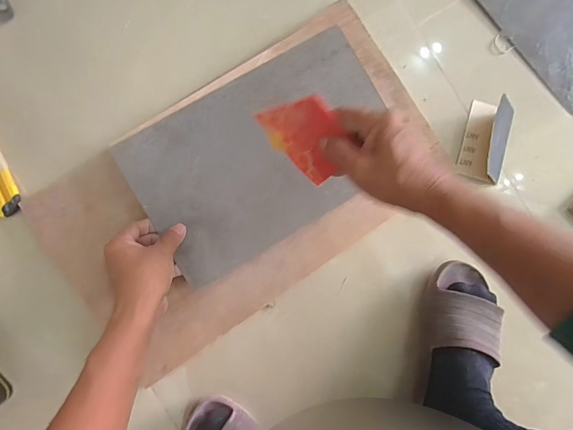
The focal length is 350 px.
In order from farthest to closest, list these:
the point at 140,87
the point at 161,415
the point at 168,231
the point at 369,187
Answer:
the point at 140,87, the point at 161,415, the point at 168,231, the point at 369,187

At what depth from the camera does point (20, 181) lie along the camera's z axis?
43.9 cm

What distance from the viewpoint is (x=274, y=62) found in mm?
461

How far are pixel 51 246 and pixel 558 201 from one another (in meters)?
0.729

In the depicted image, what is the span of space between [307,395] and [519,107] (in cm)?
52.9

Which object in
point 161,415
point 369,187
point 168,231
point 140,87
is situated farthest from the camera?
point 140,87

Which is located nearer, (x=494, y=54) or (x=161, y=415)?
(x=161, y=415)

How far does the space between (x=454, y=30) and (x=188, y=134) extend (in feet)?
1.391

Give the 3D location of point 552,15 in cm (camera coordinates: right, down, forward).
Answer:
(39.3, -29.8, 55.9)

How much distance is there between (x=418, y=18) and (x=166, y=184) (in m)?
0.441

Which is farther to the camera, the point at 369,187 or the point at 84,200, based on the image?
the point at 84,200

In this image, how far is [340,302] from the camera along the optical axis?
1.665 feet

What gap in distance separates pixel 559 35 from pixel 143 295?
688 mm

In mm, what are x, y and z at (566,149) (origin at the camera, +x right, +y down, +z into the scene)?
(418, -98, 567)

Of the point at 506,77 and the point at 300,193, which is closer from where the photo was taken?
the point at 300,193

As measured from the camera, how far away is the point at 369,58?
50.2 cm

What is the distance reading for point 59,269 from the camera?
435 millimetres

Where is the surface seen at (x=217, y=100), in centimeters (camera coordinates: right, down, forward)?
(-9.1, -15.0, 44.7)

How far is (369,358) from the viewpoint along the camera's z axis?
20.12 inches

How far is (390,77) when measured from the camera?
50.6 cm

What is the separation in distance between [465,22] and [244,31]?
1.079ft

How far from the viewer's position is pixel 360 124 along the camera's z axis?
330 mm

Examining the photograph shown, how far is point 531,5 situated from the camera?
55.3cm
